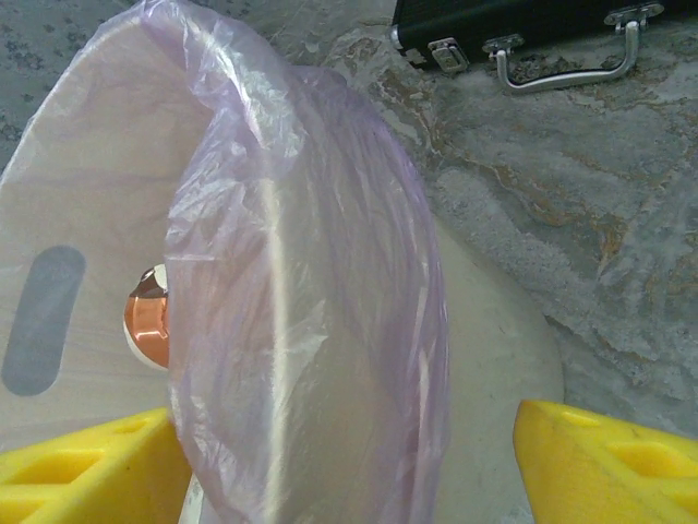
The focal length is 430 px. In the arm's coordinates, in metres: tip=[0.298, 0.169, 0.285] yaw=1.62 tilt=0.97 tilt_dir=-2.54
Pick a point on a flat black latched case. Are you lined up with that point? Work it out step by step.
Flat black latched case: pixel (513, 18)
Where the gripper would land, going straight down: (355, 423)
Offset right in the image ≈ 0.012 m
Offset up in the image ≈ 0.296 m
Image right, in the arm's axes = (cos(yaw), sin(yaw)) = (cos(1.62), sin(1.62)) = (-0.049, 0.999)
Image up, in the arm's axes = (-sin(yaw), cos(yaw)) = (-0.999, -0.049)
Move = offset right × image right + offset up × image up = 0.012 × (-0.049, 0.999) + 0.296 × (-0.999, -0.049) = (-0.296, -0.003) m
Target = tip + move = (0.298, 0.169) + (-0.296, -0.003) = (0.002, 0.166) m
Length of the move = √((-0.296)² + (-0.003)²) = 0.296 m
Lined up (within 0.02 m)? 0.296 ≥ 0.02, so no
